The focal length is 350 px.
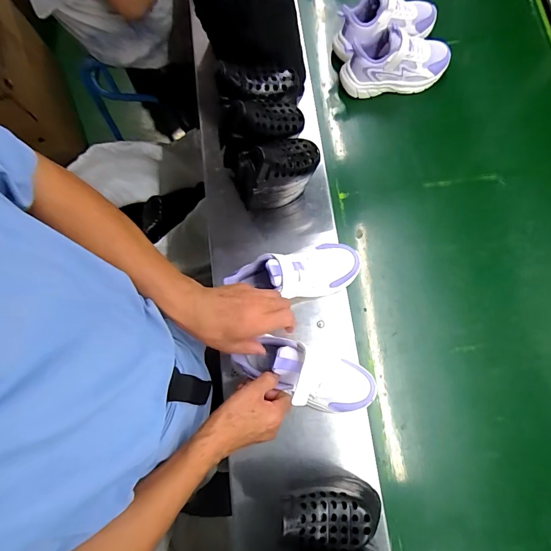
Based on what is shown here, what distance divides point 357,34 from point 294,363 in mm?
668

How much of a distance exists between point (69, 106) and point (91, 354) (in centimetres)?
141.0

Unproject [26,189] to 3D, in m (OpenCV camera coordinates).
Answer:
(-0.223, -0.078, 0.344)

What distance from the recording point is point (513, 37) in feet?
2.49

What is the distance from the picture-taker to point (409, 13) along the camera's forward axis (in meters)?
0.74

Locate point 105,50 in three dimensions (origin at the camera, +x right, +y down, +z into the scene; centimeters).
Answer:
(-45.3, -60.9, 101.8)

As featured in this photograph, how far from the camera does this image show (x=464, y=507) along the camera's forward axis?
1.794 feet

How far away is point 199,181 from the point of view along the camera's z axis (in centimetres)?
123.4

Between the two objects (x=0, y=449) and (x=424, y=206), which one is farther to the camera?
(x=424, y=206)

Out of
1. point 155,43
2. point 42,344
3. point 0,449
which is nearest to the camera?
point 0,449

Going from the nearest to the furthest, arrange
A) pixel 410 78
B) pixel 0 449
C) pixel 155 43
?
1. pixel 0 449
2. pixel 410 78
3. pixel 155 43

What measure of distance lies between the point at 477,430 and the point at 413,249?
341 mm

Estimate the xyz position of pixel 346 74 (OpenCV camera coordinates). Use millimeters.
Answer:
(152, -418, 736)

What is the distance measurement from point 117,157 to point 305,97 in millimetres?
711

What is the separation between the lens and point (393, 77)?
2.370ft

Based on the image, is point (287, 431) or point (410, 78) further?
point (410, 78)

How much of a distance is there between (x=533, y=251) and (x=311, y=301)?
44.3 cm

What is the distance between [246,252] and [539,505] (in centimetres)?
65.2

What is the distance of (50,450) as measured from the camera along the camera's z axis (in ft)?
0.80

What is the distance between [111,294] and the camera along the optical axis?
343 millimetres

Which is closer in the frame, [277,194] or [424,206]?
[277,194]

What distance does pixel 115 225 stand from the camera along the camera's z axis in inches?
15.57

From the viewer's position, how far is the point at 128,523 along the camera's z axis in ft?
1.15
